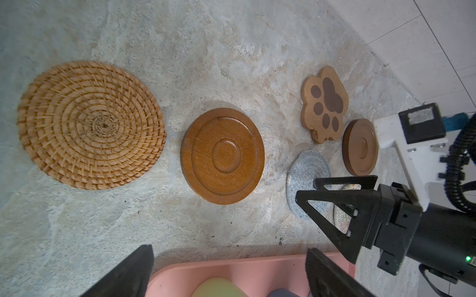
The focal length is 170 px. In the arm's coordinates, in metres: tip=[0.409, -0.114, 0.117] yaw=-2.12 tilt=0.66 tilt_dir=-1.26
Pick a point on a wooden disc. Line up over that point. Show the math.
Wooden disc: at (222, 151)
Going straight down, the gripper lands at: (185, 206)
Offset right in the image ≈ 0.042 m
Offset up in the image ≈ 0.060 m
Image right, in the arm's axes = (cos(yaw), sin(yaw)) = (cos(-2.12), sin(-2.12)) = (-0.522, -0.853)
Image up, in the arm's axes = (-sin(yaw), cos(yaw)) = (0.853, -0.522)
Move = offset right × image right + offset up × image up = 0.042 × (-0.522, -0.853) + 0.060 × (0.853, -0.522) = (0.029, -0.067) m
Goal = tip + move = (0.409, -0.114) + (0.029, -0.067) = (0.438, -0.181) m
Distance to move = √(0.029² + (-0.067)²) = 0.073 m
Lined up before the move (within 0.02 m)? 0.073 ≥ 0.02, so no
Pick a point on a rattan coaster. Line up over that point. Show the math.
Rattan coaster: at (91, 131)
Going straight down, the gripper lands at: (185, 206)
Offset right in the image ≈ -0.084 m
Offset up in the image ≈ 0.074 m
Image right, in the arm's axes = (cos(yaw), sin(yaw)) = (cos(-2.12), sin(-2.12)) = (-0.522, -0.853)
Image up, in the arm's axes = (-sin(yaw), cos(yaw)) = (0.853, -0.522)
Move = offset right × image right + offset up × image up = -0.084 × (-0.522, -0.853) + 0.074 × (0.853, -0.522) = (0.107, 0.033) m
Goal = tip + move = (0.409, -0.114) + (0.107, 0.033) = (0.516, -0.081) m
Distance to move = √(0.107² + 0.033²) = 0.112 m
Lined up before the move (within 0.02 m)? 0.112 ≥ 0.02, so no
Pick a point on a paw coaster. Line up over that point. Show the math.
Paw coaster: at (324, 96)
Going straight down, the gripper lands at: (185, 206)
Offset right in the image ≈ 0.237 m
Offset up in the image ≈ 0.155 m
Image right, in the arm's axes = (cos(yaw), sin(yaw)) = (cos(-2.12), sin(-2.12)) = (-0.522, -0.853)
Image up, in the arm's axes = (-sin(yaw), cos(yaw)) = (0.853, -0.522)
Move = offset right × image right + offset up × image up = 0.237 × (-0.522, -0.853) + 0.155 × (0.853, -0.522) = (0.009, -0.283) m
Goal = tip + move = (0.409, -0.114) + (0.009, -0.283) = (0.418, -0.397) m
Distance to move = √(0.009² + (-0.283)²) = 0.283 m
Lined up before the move (within 0.02 m)? 0.283 ≥ 0.02, so no
